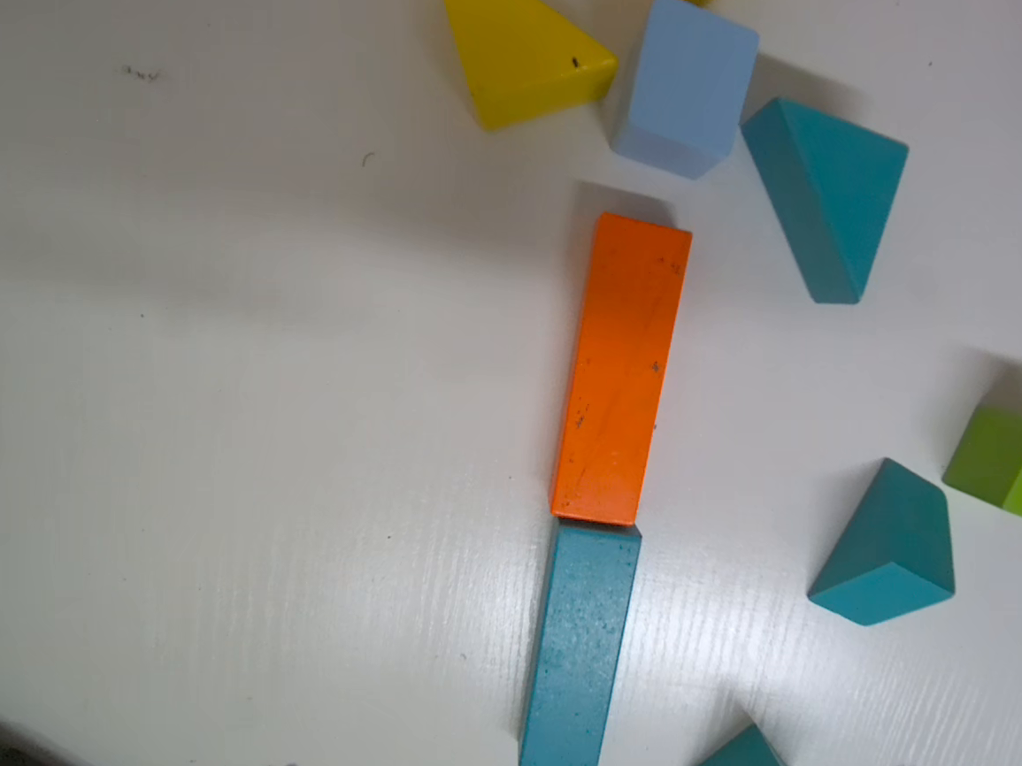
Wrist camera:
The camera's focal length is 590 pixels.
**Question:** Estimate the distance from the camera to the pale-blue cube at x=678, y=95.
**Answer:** ~0.155 m.

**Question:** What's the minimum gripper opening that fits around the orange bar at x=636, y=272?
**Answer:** ~0.028 m.

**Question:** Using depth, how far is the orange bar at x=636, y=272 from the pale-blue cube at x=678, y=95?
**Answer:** ~0.045 m.

